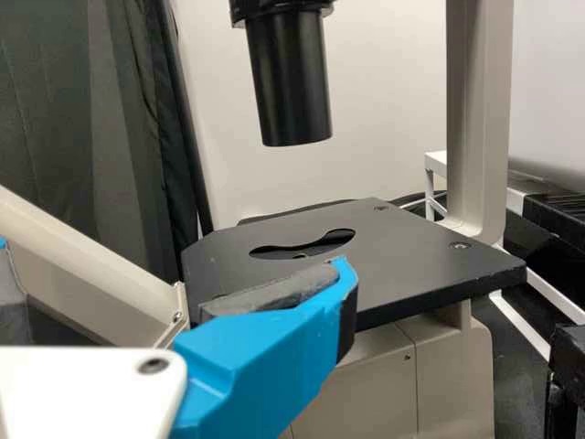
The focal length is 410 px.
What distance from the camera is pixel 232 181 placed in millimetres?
942

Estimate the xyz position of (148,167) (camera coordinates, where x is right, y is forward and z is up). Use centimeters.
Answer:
(-30.6, 89.6, 10.5)

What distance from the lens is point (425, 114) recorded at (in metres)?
0.890

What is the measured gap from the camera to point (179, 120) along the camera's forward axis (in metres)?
0.906

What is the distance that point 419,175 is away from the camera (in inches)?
36.53

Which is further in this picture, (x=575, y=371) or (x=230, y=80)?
(x=230, y=80)

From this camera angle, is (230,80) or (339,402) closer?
(339,402)

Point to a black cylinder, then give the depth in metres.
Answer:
(291, 82), 0.228 metres

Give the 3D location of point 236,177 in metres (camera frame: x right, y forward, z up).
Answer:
(-0.121, 0.939, 0.087)

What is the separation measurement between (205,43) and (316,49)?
712 millimetres

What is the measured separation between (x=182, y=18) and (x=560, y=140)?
756 mm

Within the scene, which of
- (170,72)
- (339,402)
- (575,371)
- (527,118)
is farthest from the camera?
(170,72)

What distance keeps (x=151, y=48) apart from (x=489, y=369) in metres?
0.853

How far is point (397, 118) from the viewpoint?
891 mm

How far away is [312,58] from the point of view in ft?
0.747

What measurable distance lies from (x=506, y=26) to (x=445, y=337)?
0.653 ft

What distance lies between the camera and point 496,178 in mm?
289

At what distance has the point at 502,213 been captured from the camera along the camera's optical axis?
0.297 m
